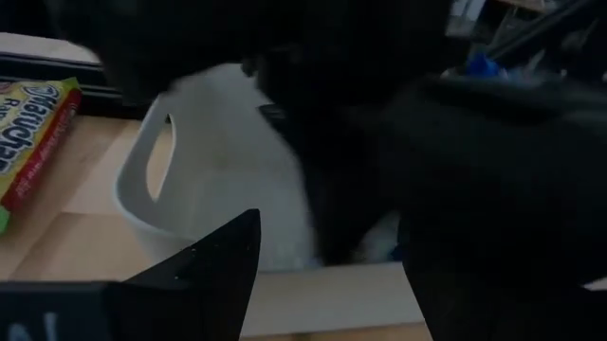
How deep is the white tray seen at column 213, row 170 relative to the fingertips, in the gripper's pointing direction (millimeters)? 120 mm
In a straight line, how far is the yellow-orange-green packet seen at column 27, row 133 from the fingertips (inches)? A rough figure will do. 8 in
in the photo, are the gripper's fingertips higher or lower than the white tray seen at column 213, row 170 lower
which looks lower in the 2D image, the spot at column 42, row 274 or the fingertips the spot at column 42, row 274
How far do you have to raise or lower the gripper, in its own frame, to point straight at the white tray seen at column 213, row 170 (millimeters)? down: 21 mm
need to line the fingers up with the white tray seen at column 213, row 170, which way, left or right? left
